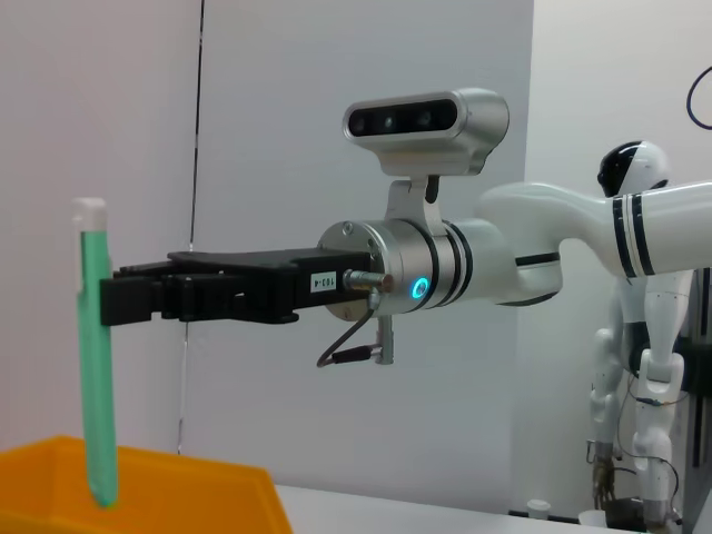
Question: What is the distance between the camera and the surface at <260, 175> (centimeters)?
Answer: About 83.2 cm from the camera.

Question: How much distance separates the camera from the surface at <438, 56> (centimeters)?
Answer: About 79.2 cm from the camera.

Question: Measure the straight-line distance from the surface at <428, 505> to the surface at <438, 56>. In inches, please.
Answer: Close to 20.1 in.

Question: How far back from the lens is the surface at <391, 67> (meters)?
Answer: Depth: 0.803 m.

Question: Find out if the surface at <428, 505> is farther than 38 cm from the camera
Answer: Yes.

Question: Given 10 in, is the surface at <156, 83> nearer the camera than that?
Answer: No.

